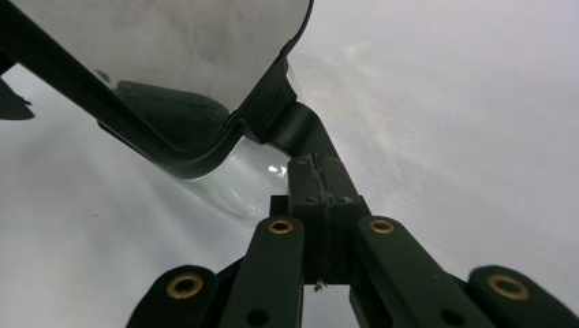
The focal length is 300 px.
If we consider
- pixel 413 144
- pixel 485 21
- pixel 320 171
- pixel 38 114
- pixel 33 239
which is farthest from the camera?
pixel 38 114

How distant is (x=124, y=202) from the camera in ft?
0.694

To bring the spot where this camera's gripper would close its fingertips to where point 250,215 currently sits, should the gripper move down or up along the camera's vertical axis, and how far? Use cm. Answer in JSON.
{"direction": "down", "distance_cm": 2.1}

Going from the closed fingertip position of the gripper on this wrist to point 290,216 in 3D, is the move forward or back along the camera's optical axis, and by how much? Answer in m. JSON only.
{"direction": "back", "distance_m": 0.032}

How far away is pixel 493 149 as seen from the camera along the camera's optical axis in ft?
0.481

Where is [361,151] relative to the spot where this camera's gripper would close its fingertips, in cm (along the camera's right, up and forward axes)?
(3.3, 1.6, 5.9)

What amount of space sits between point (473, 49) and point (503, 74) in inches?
1.00

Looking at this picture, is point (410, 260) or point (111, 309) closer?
point (410, 260)

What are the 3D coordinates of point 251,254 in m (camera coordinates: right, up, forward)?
(-0.008, -0.019, 0.063)

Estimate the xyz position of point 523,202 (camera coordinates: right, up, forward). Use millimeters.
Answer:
(105, -17, 132)

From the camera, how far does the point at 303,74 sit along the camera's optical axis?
216 millimetres

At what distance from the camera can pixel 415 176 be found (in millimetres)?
153

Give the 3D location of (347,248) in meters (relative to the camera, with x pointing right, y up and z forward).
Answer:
(0.016, -0.022, 0.079)

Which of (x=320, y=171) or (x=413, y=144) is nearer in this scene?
(x=320, y=171)

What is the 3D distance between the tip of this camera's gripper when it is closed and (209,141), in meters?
0.041

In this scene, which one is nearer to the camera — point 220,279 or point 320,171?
point 220,279

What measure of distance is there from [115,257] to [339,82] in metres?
0.187

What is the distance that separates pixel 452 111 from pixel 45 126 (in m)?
0.363

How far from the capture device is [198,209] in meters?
0.188

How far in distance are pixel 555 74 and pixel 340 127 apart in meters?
0.114

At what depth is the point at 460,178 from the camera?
0.145 m

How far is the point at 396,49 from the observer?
7.81 inches

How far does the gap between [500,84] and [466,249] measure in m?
0.096

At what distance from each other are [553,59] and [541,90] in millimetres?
22

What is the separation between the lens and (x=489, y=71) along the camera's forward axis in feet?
0.551

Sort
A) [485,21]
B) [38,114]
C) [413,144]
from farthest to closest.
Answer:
[38,114] > [485,21] > [413,144]

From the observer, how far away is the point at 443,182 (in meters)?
0.147
